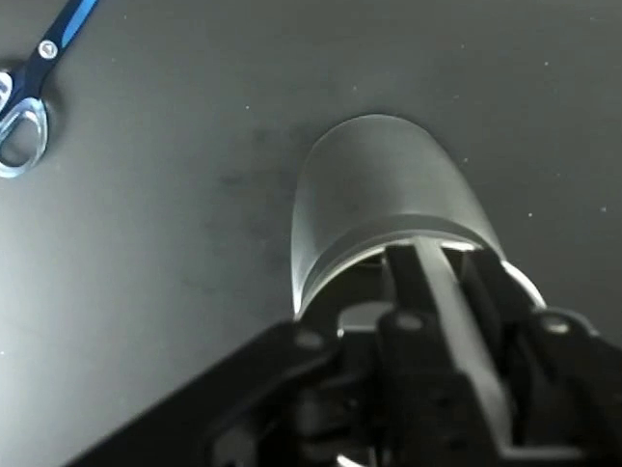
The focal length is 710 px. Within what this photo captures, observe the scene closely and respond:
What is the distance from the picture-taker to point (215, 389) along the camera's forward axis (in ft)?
0.35

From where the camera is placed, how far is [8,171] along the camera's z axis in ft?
1.45

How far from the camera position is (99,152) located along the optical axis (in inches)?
17.32

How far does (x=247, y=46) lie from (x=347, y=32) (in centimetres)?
5.9

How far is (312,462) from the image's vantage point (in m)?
0.12

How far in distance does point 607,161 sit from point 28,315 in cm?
39.3

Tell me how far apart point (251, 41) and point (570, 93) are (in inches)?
7.50

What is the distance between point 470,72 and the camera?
16.25 inches

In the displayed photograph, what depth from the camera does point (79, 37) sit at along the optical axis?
41.2 centimetres

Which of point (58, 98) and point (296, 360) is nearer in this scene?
point (296, 360)

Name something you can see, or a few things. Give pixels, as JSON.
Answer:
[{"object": "bottle brush", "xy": [459, 328]}]

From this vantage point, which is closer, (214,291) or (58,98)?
(58,98)

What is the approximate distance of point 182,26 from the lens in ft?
1.34

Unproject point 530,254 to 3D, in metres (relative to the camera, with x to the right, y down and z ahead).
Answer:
(0.142, 0.013, 0.457)

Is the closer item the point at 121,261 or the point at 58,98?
the point at 58,98

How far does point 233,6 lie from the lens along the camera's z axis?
40.2cm

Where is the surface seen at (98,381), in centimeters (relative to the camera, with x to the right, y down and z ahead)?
(-15.1, 10.6, 50.9)

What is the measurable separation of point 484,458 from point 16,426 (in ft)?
1.69
